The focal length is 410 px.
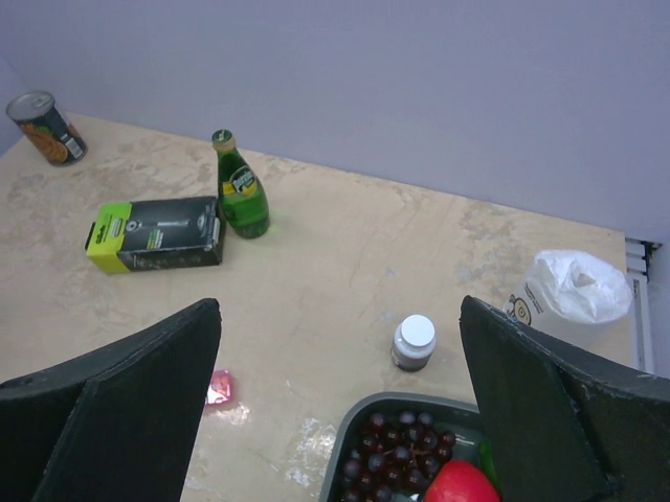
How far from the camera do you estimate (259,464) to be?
1.575 feet

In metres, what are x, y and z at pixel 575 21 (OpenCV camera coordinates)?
(0.248, -0.253, 0.436)

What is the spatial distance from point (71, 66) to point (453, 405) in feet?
2.770

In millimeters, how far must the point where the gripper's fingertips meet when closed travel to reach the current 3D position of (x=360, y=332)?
425

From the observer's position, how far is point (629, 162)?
0.547 meters

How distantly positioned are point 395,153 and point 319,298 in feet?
0.869

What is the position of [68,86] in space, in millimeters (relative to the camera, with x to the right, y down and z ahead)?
(-530, -330, 784)

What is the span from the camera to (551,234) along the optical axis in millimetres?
645

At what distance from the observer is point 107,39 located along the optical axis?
2.157 feet

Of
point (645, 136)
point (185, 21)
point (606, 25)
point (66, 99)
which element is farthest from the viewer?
point (66, 99)

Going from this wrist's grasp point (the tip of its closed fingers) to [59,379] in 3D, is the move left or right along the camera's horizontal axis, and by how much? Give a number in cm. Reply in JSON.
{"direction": "left", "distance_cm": 5.1}

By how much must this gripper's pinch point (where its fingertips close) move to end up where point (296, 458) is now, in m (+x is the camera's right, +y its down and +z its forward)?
(-0.053, 0.219, 0.333)

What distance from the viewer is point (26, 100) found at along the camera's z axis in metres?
0.681

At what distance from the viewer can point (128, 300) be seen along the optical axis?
0.599m

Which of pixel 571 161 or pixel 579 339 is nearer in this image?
pixel 579 339

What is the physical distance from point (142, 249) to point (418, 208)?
42.6 centimetres

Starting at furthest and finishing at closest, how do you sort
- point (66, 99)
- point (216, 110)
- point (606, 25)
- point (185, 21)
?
point (66, 99) > point (216, 110) > point (185, 21) > point (606, 25)

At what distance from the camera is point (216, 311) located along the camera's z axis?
145 mm

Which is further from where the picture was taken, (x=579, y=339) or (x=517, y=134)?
(x=517, y=134)

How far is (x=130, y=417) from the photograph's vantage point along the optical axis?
0.086 meters

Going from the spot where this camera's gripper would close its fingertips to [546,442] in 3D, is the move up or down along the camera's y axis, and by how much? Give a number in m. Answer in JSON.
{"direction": "down", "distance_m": 0.021}

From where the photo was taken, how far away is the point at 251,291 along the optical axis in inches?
23.75

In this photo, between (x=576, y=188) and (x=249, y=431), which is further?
(x=576, y=188)

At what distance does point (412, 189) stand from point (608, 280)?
332 mm

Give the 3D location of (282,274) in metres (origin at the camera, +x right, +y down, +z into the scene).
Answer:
(-0.091, 0.026, 0.618)

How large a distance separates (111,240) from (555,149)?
645 mm

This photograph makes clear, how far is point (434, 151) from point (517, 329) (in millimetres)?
566
